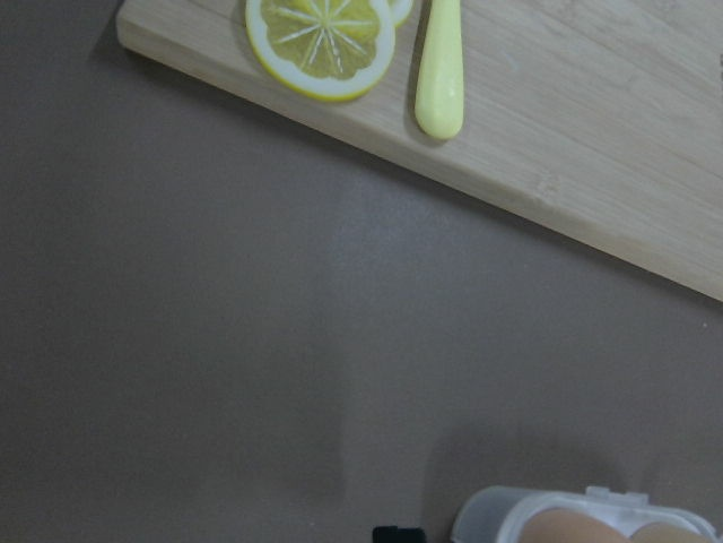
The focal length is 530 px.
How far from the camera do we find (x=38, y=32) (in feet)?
0.626

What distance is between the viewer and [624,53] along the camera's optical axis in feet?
0.932

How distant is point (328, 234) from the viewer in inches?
8.38

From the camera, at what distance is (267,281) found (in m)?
0.199

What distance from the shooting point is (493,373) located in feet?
0.739

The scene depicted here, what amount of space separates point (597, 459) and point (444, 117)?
164 mm

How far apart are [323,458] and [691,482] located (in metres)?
0.185

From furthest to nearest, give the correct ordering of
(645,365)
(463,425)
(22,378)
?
1. (645,365)
2. (463,425)
3. (22,378)

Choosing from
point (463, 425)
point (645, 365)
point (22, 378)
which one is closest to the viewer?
point (22, 378)

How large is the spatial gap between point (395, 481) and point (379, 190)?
0.118 metres

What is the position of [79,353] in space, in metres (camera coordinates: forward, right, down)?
(0.171, -0.092, 0.026)

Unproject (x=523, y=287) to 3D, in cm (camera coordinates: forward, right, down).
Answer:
(24.2, 7.4, 0.6)

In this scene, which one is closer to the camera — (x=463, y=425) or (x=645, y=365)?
(x=463, y=425)

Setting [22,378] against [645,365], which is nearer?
[22,378]

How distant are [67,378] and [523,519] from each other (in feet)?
0.505

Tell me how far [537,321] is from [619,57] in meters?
0.156

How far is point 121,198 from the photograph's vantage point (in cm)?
18.7

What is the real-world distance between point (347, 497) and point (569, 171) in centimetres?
17.5

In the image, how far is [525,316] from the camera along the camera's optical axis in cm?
23.9

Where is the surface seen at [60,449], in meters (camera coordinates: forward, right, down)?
(0.162, -0.093, 0.054)

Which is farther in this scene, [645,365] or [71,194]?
[645,365]

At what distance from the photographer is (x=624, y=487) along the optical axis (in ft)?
0.771

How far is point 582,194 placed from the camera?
247 millimetres
